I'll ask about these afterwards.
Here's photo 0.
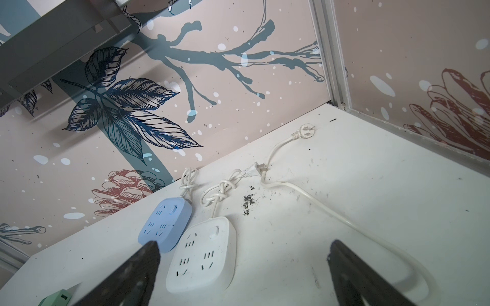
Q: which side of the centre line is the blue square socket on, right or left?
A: Left
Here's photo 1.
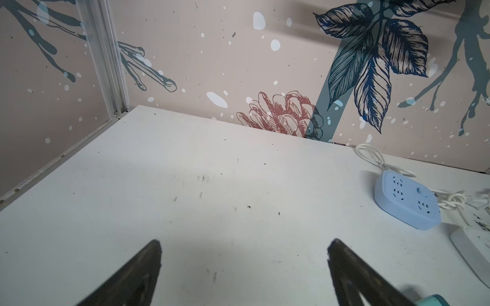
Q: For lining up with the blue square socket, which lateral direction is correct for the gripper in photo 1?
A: Right
